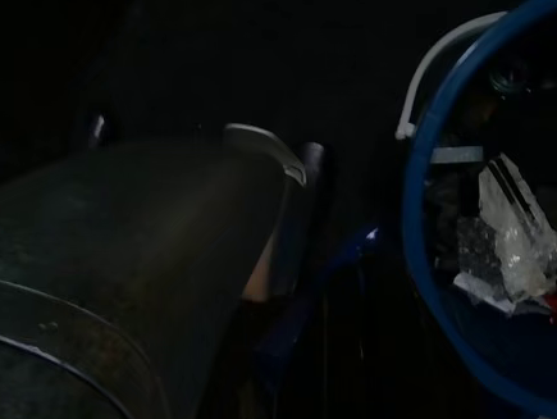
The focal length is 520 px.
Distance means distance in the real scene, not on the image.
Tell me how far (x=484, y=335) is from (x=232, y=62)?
1.417 feet

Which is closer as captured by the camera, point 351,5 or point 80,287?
point 80,287

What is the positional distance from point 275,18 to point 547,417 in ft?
1.642

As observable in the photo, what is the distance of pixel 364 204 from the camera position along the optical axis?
65.0 cm

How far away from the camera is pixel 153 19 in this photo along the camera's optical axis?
2.111 ft

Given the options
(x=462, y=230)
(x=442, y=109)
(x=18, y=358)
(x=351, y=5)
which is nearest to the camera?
(x=18, y=358)

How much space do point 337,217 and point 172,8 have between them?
1.083 ft

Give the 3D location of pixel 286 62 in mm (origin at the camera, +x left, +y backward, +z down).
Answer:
(-10, -634, -182)

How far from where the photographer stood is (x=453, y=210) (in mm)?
421

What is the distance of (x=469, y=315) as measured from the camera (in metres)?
0.413

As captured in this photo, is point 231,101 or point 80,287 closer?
point 80,287

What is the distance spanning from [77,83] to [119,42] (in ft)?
0.253

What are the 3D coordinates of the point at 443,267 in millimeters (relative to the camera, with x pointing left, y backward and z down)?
(-142, -438, 49)

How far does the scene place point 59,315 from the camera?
0.326 feet

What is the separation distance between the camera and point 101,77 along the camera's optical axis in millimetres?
667

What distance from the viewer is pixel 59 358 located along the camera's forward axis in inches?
3.80

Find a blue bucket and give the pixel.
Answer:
(442, 295)

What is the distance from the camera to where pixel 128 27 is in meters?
0.649
